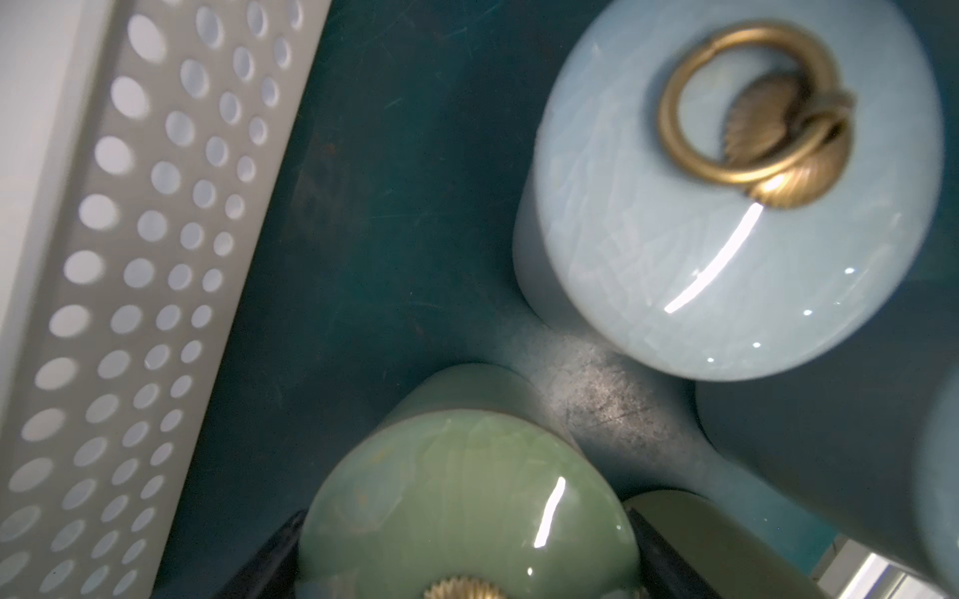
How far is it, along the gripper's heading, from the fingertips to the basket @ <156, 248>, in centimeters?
3.5 cm
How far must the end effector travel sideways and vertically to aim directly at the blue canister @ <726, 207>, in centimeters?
right: 4.5 cm, up: 7.8 cm
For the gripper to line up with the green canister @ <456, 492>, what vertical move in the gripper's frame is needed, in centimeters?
up: 3.0 cm
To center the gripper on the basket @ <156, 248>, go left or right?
left
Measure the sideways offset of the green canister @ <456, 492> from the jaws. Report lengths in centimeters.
left: 0.3 cm
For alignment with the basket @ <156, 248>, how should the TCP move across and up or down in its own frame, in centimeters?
left: 9.3 cm, up: 6.2 cm
